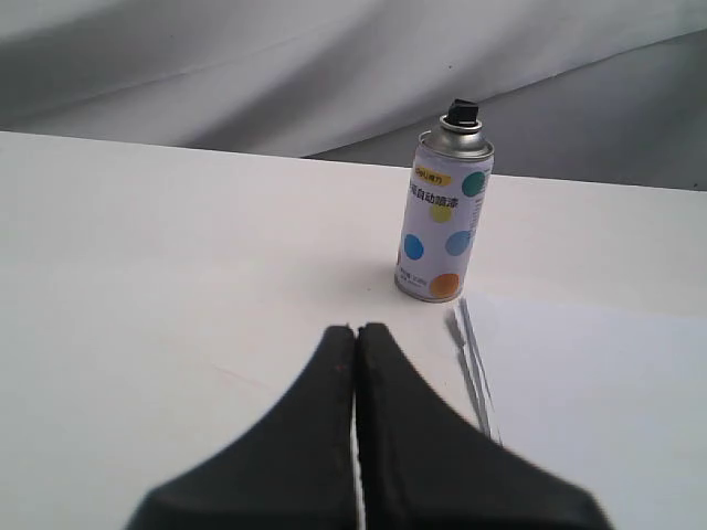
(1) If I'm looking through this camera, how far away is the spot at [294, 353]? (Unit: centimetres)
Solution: Its depth is about 38.7cm.
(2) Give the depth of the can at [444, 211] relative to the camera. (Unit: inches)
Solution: About 16.3in.
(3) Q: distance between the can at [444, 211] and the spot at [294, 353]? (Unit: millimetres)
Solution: Approximately 154mm.
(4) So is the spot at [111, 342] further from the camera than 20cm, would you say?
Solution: yep
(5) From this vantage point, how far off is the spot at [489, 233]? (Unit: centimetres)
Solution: Maybe 56.7cm.
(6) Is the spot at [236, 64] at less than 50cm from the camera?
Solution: nope
